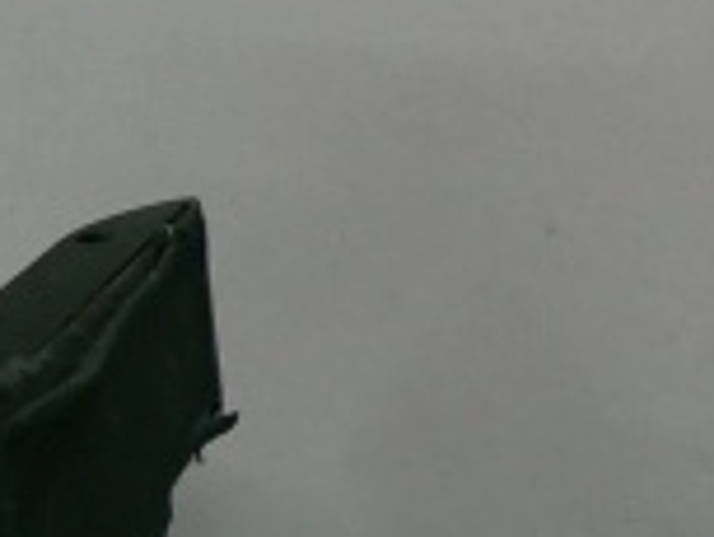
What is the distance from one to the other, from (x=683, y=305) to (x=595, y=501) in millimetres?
32

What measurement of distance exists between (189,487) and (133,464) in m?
0.05

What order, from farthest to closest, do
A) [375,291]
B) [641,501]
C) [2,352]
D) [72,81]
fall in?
1. [72,81]
2. [375,291]
3. [641,501]
4. [2,352]

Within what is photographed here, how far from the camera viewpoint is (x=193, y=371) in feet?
0.32

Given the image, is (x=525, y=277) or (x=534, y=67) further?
(x=534, y=67)

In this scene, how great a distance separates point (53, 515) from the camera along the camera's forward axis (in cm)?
7.4

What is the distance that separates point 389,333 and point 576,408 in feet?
0.09

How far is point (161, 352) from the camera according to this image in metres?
0.09

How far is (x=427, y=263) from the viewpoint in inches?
5.83

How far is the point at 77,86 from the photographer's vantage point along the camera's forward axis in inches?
6.76

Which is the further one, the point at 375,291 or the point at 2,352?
the point at 375,291

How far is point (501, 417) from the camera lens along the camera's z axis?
13.4 centimetres

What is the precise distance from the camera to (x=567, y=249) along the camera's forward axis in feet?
0.48

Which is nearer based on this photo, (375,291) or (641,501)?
(641,501)

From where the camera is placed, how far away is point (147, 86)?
6.71 inches

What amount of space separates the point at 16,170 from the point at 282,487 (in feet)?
0.22

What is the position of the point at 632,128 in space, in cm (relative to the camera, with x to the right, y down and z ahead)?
(4.4, -2.2, 15.7)

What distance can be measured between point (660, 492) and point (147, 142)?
93mm

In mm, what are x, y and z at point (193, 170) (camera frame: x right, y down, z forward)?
(-24, -15, 161)

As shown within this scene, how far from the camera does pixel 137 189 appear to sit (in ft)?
0.53

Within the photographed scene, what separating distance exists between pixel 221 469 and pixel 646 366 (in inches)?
2.24

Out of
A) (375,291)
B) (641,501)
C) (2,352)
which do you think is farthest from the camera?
(375,291)

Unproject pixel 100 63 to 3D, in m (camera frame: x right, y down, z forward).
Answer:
(-0.041, -0.034, 0.174)
